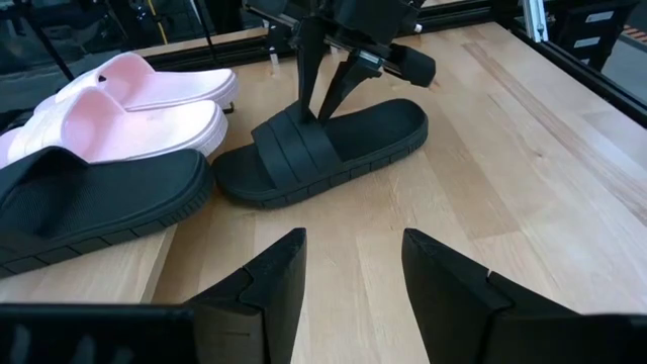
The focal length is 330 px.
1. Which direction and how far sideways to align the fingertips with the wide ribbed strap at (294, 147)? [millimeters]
Should be 41 mm to the left.
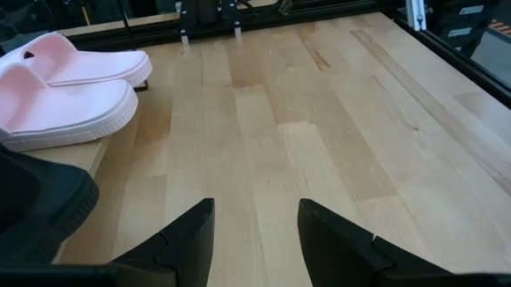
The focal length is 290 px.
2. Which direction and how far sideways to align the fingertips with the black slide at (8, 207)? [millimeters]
Should be 132 mm to the left.
